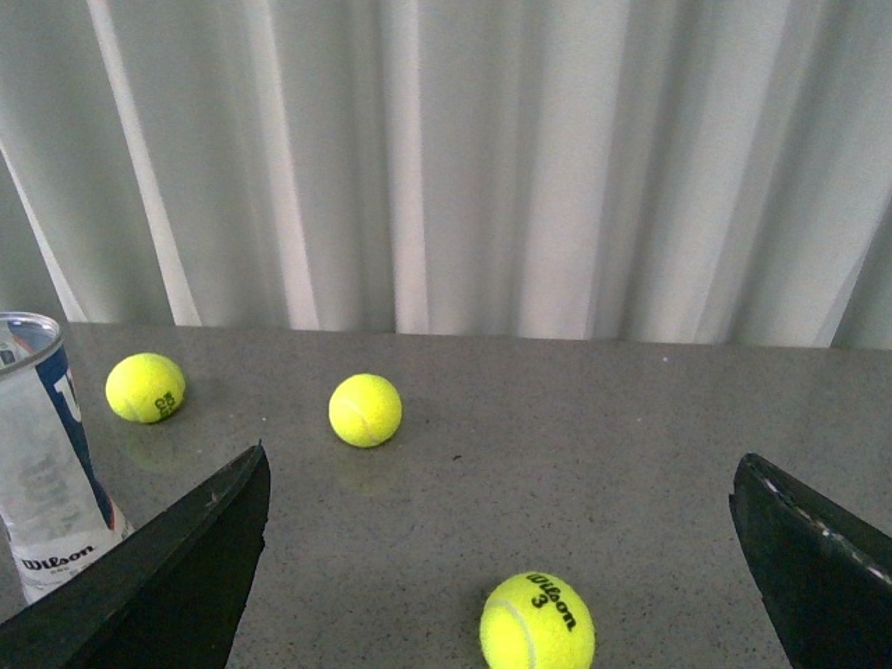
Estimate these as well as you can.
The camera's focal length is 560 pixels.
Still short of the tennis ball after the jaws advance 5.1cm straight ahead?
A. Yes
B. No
A
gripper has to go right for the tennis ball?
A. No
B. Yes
B
